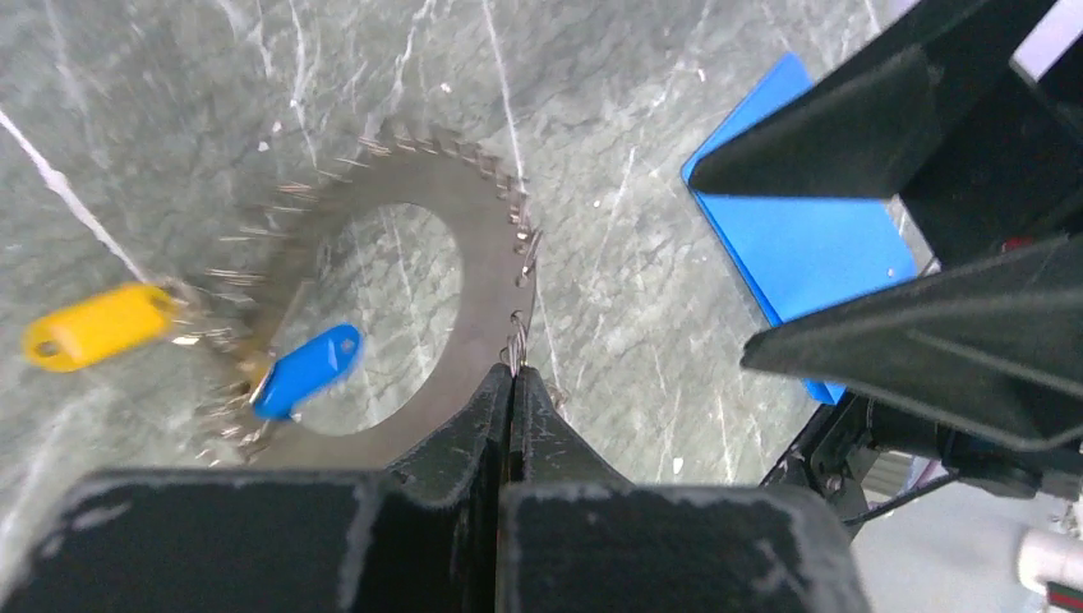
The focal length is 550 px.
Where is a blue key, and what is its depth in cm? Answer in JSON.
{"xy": [317, 363], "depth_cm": 23.5}
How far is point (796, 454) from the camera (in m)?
0.434
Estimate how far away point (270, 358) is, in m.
0.240
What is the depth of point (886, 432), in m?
0.455
